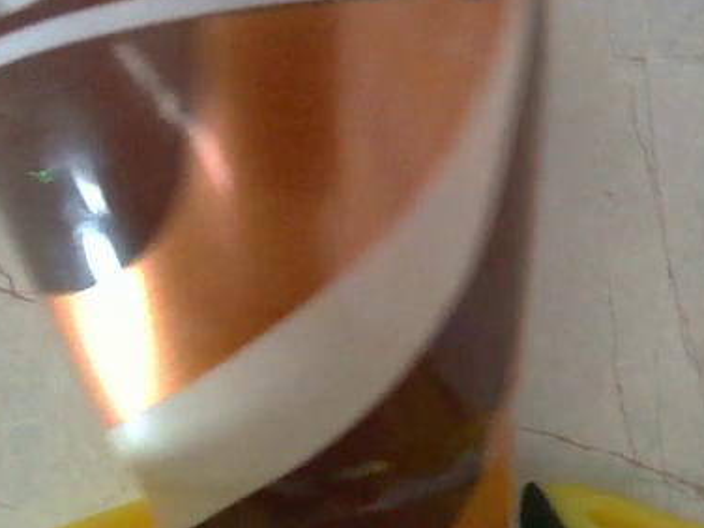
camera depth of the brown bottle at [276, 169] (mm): 57
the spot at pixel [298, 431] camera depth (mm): 61
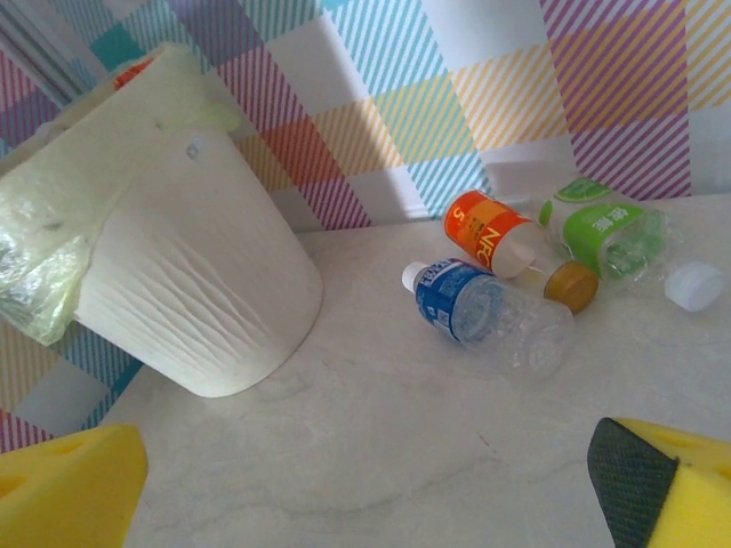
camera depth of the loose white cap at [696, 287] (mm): 296
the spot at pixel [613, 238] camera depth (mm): 334
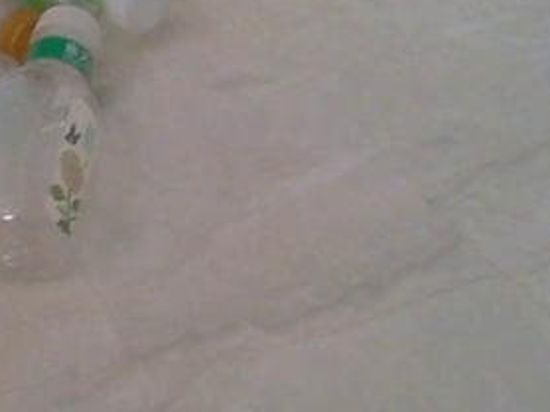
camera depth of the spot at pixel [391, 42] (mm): 418
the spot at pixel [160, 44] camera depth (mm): 473
